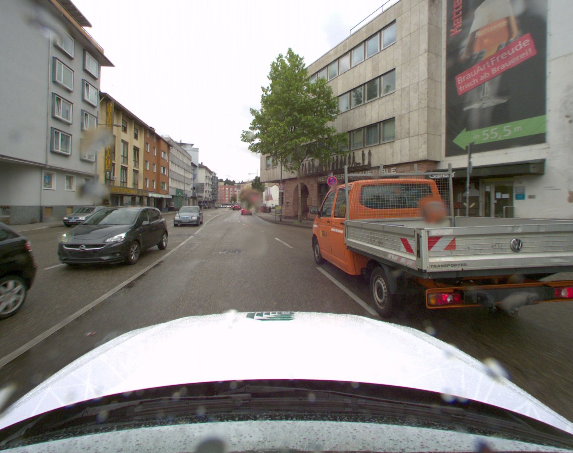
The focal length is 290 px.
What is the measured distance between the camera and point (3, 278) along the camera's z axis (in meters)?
3.78

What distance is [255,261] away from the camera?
7.65 meters

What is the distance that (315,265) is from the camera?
7.13m

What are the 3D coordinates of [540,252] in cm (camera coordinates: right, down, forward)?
(223, 21, 279)

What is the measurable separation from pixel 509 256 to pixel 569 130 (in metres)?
15.8

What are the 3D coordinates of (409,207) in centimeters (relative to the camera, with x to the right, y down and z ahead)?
(198, -32, 493)

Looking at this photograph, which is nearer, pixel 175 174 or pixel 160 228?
pixel 160 228

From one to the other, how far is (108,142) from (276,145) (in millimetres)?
20122

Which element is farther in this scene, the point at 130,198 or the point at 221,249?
the point at 130,198

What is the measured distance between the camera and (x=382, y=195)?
15.8 feet

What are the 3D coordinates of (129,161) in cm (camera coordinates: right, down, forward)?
(-2074, -839, 3676)

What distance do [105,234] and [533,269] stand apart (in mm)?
7475

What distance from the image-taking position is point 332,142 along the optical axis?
70.9ft

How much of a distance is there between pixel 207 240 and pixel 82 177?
22.1 m

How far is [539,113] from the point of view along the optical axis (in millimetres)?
14356

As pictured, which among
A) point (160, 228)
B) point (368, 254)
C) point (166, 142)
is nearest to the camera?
point (368, 254)

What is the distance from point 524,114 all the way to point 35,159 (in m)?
30.1

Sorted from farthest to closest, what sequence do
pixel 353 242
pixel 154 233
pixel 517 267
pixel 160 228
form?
pixel 160 228 → pixel 154 233 → pixel 353 242 → pixel 517 267

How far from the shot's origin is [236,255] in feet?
27.7

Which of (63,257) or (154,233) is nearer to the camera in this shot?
(63,257)

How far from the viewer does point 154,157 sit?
46.8 meters

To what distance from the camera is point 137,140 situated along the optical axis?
38.7 m

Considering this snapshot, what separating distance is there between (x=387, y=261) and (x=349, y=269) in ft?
4.94
